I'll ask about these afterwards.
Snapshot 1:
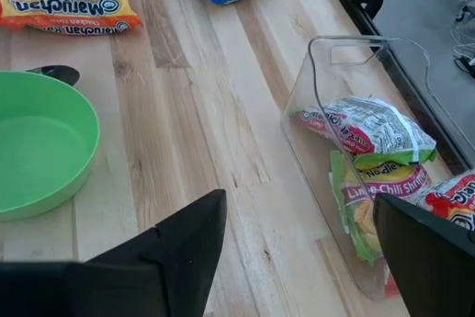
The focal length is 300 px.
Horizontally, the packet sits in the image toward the right.
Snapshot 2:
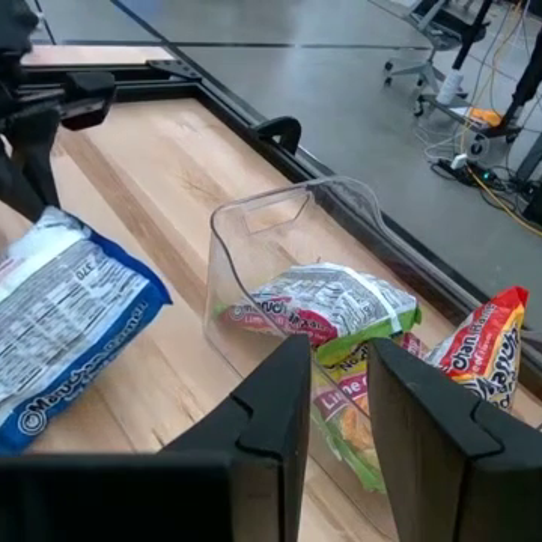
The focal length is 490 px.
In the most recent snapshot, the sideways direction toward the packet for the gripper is left.
